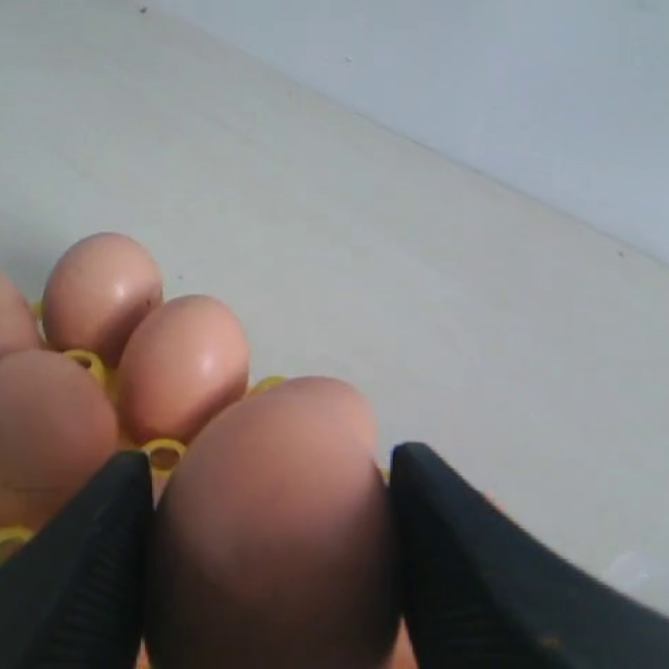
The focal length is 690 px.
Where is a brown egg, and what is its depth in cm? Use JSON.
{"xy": [269, 537], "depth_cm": 9.6}
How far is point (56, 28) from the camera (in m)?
0.564
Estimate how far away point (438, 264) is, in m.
0.375
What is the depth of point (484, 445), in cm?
28.2
